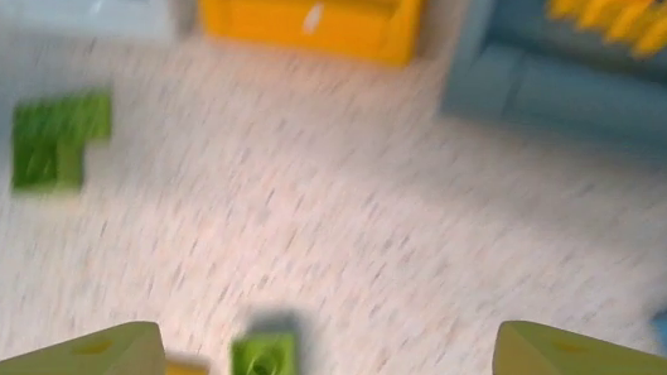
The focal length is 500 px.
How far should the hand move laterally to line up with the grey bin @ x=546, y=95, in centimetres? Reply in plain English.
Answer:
The lateral shift required before the jaws line up with the grey bin @ x=546, y=95 is 10.0cm to the right.
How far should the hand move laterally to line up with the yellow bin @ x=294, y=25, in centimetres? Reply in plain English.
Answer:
The lateral shift required before the jaws line up with the yellow bin @ x=294, y=25 is 1.7cm to the left.
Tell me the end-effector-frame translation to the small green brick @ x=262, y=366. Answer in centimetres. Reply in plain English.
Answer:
Measured from the fingertips in the tool frame, the small green brick @ x=262, y=366 lies 3.1cm to the left, 12.7cm down and 10.6cm forward.
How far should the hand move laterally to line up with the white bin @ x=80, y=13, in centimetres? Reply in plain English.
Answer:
The lateral shift required before the jaws line up with the white bin @ x=80, y=13 is 14.6cm to the left.
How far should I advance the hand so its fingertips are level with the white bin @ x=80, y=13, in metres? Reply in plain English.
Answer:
Ignoring sideways offset, the white bin @ x=80, y=13 is ahead of the fingertips along the approach axis by 0.232m.
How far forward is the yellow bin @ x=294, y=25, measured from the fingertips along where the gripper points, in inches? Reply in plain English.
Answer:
The yellow bin @ x=294, y=25 lies ahead of the gripper tips, along the gripper axis, by 8.1in.
